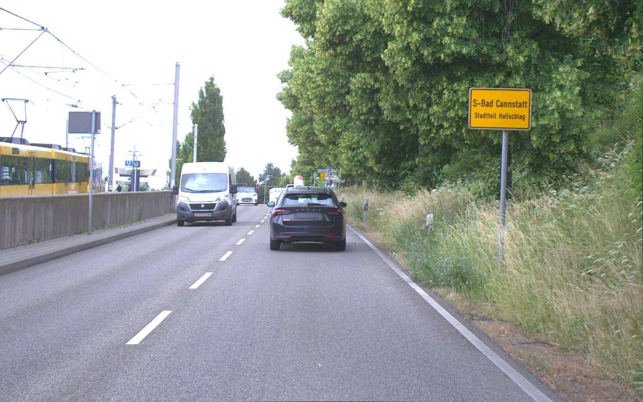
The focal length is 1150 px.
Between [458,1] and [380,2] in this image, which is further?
[380,2]

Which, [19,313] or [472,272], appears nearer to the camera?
[19,313]

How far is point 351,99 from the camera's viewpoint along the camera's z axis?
38.4 m

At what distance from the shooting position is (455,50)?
71.8 ft

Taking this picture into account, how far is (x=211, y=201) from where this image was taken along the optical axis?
1714 inches

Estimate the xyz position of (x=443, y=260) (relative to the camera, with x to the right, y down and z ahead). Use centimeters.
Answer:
(200, 101, 1845)

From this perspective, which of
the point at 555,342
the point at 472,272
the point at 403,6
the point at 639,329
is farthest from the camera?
the point at 403,6

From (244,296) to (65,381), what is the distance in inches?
277

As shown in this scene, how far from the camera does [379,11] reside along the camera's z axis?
23469mm

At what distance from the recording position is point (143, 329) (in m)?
12.2

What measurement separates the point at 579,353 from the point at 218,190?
33.7m

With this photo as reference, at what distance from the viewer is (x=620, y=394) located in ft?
28.5

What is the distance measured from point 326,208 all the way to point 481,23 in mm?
5555

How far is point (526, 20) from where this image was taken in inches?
930

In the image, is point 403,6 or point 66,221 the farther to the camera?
point 66,221

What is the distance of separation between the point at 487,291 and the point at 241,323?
4.41 metres

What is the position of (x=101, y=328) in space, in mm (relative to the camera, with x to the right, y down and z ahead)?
(-2307, 1391, 12180)

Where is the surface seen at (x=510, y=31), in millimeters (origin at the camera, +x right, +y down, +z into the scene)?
(3804, -3257, 22829)

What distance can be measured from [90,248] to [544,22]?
1180cm

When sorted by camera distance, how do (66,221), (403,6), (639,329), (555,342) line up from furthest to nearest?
1. (66,221)
2. (403,6)
3. (555,342)
4. (639,329)

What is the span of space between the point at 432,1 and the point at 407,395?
47.6 feet

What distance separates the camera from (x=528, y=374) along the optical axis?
9.54 m

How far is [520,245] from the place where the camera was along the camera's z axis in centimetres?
1651
